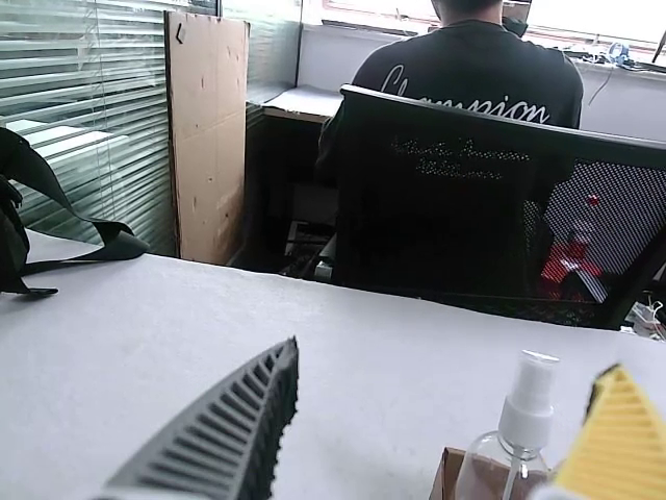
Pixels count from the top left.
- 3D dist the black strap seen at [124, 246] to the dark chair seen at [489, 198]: 44.8 cm
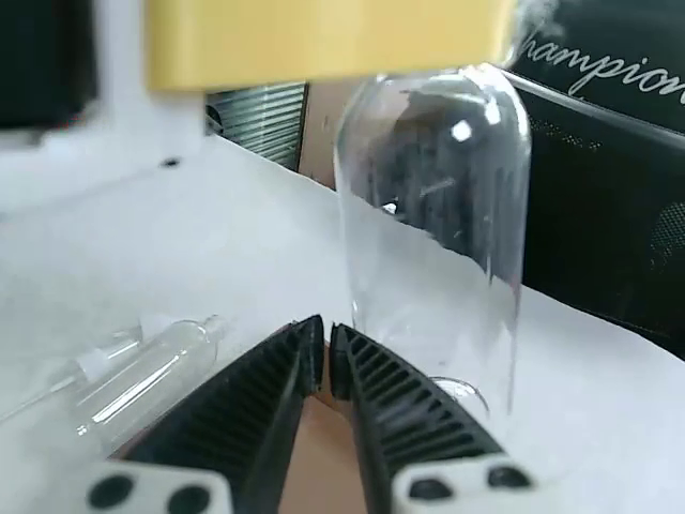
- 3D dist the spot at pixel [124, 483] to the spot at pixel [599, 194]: 49.6 cm
